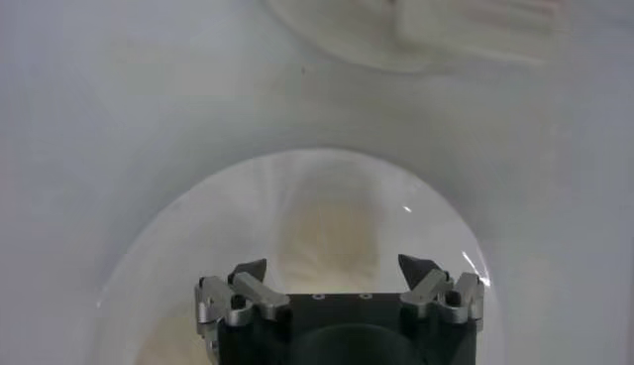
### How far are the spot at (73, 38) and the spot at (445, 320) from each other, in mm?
Close to 294 mm.

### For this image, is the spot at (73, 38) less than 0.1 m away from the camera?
no

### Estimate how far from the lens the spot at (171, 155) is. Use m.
Close to 0.239 m.

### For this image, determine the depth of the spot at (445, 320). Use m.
About 0.148 m.

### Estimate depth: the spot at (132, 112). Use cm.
Roughly 23.4 cm.

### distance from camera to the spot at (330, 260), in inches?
Somewhere near 10.2 in.

